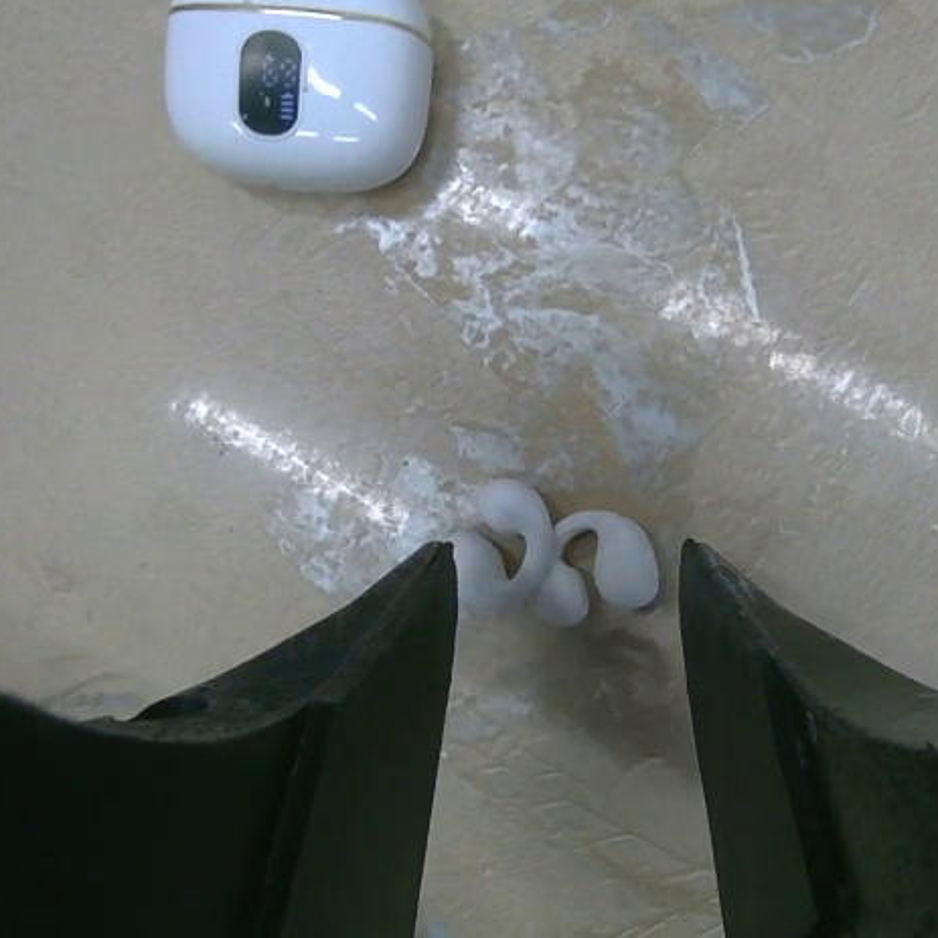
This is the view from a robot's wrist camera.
Measure the sideways offset of the white charging case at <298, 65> from the jaws. Report lengths in centimetres. Left by 5.1 centimeters
Is the tiny white earbud at <509, 507> within 2.8 centimeters of the gripper's line of approach? Yes
Distance the end effector must still advance to draw level with the white charging case? Report lengths in centimetres. 7.3 centimeters
Along the approach direction, how far must the gripper still advance to reach the tiny white earbud at <509, 507>? Report lengths in centimetres. 1.8 centimeters
